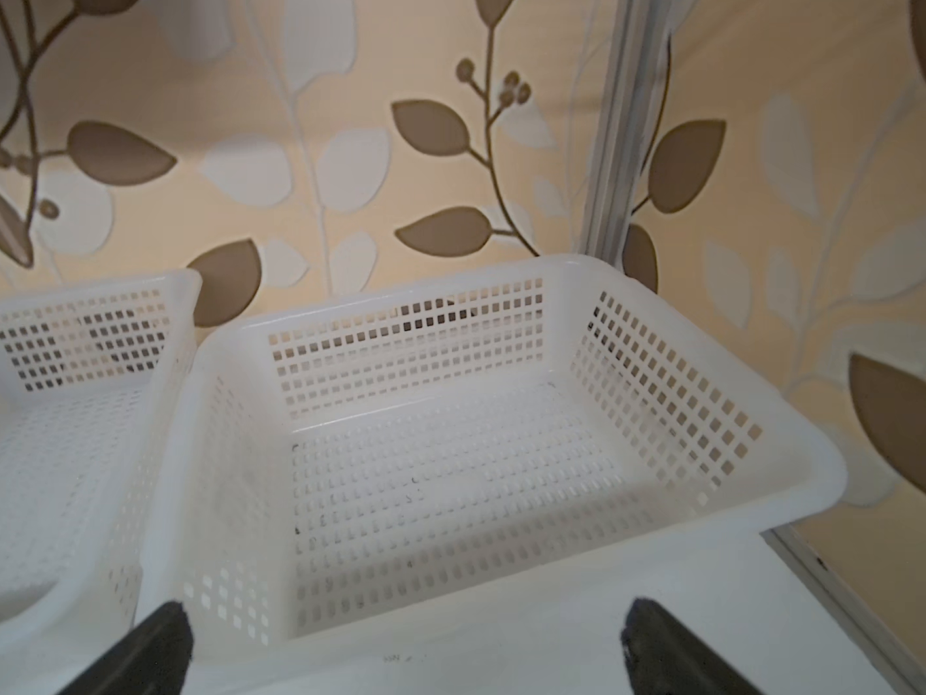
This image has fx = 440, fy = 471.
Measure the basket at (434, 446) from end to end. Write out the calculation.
Actual span: about 35.3 cm
Opposite edges: (147, 526), (762, 379)
Apparent span = sqrt((762 - 147)^2 + (526 - 379)^2) = 632 px
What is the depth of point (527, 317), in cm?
41.0
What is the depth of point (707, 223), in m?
0.392
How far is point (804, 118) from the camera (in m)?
0.298
